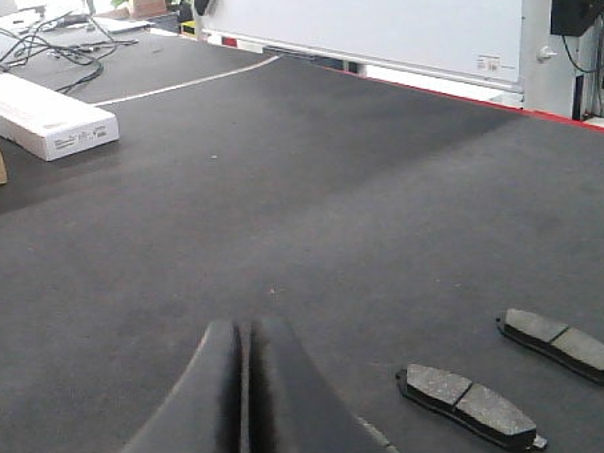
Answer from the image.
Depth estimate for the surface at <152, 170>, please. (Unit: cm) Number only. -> 100.7
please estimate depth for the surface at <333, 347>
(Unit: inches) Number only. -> 23.2
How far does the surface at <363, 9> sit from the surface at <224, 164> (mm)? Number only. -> 590
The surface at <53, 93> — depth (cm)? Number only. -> 128.1
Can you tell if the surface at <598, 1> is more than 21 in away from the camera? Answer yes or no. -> yes
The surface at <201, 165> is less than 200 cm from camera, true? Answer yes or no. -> yes
